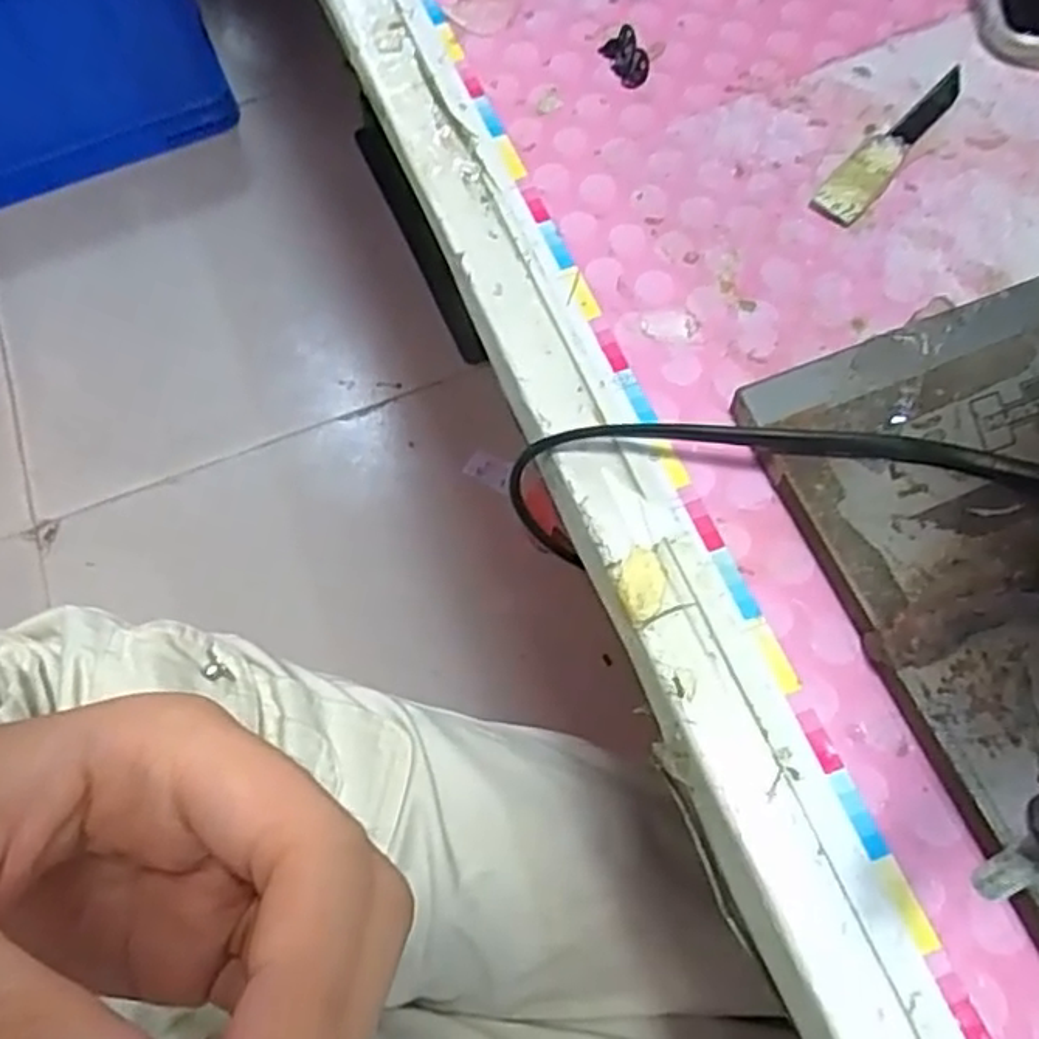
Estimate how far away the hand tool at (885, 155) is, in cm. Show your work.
Opposite edges: (960, 67), (824, 216)
Real size across the line of sight ≈ 6.5 cm
Size in the image = √((960 - 824)² + (216 - 67)²) = 202 px
Focal length ≈ 890 px
Distance from the camera = focal length · real size / size in the image = 890 · 6.5 / 202 = 28.6 cm
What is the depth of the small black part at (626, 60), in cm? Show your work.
Opposite edges: (610, 37), (643, 84)
Real size across the line of sight ≈ 1.9 cm
Size in the image = √((643 - 610)² + (84 - 37)²) = 57 px
Distance from the camera = focal length · real size / size in the image = 890 · 1.9 / 57 = 29.7 cm
